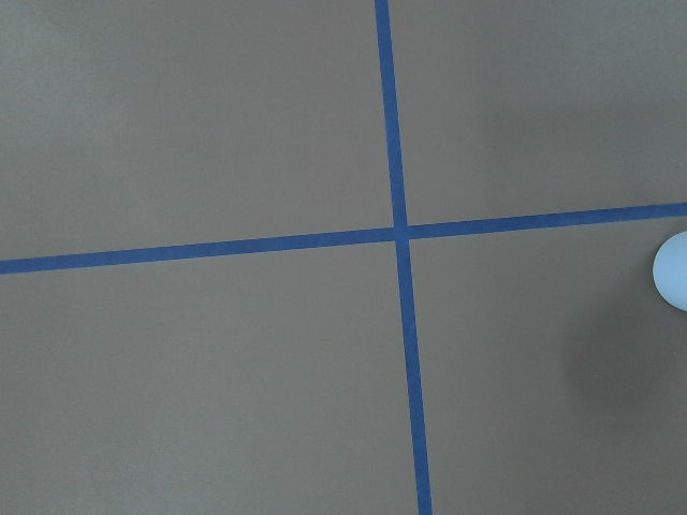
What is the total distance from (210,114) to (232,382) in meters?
0.198

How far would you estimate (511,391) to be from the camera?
14.45 inches

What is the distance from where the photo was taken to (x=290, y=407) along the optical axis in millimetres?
368

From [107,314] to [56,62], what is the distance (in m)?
0.190

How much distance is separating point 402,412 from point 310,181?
0.183 meters

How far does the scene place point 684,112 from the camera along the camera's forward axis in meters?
0.365

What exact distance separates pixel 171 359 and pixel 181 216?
10.6 cm

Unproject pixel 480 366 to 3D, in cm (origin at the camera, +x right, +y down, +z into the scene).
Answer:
(10.1, 7.9, 36.7)

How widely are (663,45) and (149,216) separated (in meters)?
0.399

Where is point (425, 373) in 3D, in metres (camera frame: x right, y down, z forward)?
(0.060, 0.084, 0.367)

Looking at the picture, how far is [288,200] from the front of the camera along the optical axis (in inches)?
14.41

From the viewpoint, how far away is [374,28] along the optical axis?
1.198 ft

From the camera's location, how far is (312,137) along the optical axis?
1.200ft

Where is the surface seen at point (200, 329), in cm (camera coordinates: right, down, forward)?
(-10.6, 5.2, 36.7)

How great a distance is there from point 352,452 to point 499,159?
0.792 feet

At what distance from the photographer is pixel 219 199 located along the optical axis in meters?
0.366

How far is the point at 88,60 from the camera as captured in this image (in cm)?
36.6

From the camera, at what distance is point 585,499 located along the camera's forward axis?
368mm
